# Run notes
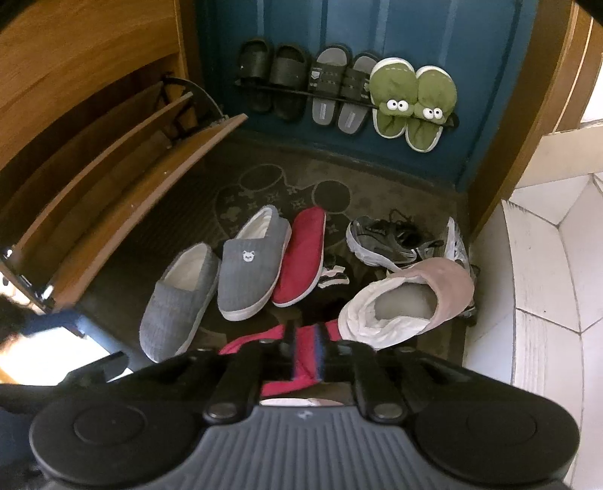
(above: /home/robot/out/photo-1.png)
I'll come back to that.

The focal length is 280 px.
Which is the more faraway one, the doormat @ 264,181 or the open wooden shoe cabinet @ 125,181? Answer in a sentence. The more distant is the doormat.
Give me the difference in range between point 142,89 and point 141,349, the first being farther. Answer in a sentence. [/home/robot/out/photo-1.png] Point 142,89 is 4in farther back.
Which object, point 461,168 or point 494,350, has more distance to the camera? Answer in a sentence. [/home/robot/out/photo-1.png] Point 461,168 is the farther one.
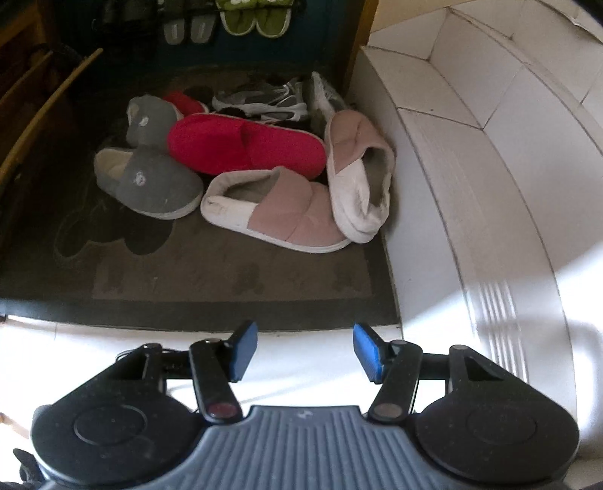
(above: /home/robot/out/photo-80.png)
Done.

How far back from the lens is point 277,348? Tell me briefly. Roughly 16in from the viewpoint.
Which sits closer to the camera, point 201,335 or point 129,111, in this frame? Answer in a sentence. Point 201,335 is nearer.
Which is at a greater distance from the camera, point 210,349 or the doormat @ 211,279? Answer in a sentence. The doormat @ 211,279 sits farther back.
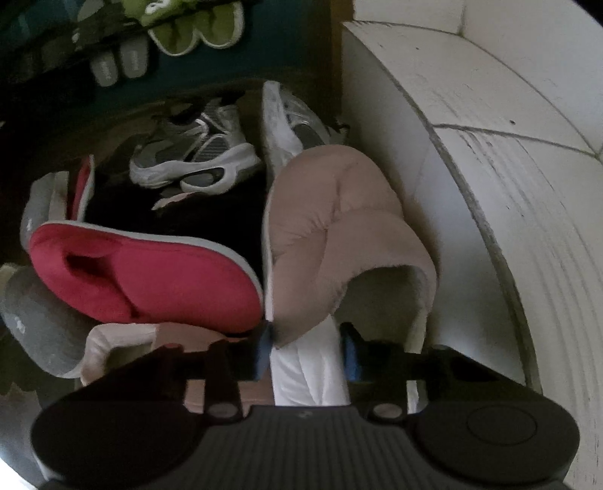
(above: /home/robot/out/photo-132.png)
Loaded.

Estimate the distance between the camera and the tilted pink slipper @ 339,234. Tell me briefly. Roughly 6in from the viewpoint.
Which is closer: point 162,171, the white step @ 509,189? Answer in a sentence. That would be the white step @ 509,189.
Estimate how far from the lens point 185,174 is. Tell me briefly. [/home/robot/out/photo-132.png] 11in.
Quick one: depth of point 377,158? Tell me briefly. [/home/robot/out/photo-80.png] Depth: 17in.
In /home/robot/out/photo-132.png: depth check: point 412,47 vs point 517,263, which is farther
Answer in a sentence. Point 412,47 is more distant.
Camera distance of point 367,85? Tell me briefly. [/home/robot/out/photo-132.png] 10in, roughly.
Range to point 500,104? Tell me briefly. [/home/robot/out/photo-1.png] Roughly 20in from the viewpoint.
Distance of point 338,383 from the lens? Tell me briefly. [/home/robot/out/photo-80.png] Looks like 15in.
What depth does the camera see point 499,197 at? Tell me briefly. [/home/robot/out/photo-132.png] Somewhere near 4in.
